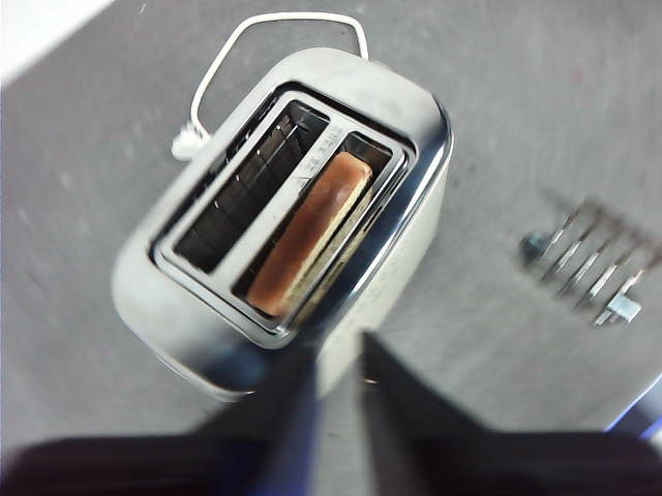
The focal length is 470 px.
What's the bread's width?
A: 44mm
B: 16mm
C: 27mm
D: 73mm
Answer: C
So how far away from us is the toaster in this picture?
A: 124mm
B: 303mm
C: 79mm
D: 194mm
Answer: B
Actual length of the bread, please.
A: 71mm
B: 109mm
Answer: B
